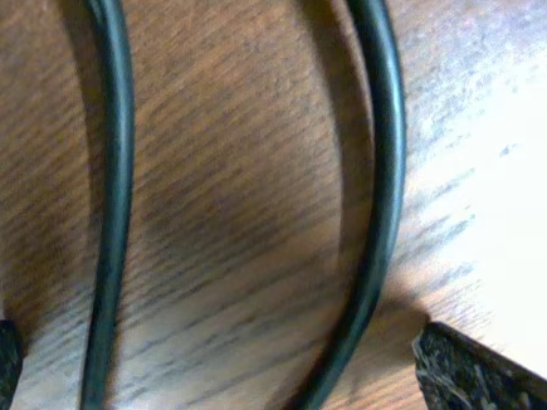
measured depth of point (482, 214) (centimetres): 9.3
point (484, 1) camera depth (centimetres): 7.8
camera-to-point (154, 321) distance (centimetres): 9.5
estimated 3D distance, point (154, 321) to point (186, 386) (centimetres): 2.1
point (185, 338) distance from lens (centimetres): 9.8
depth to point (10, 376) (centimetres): 8.5
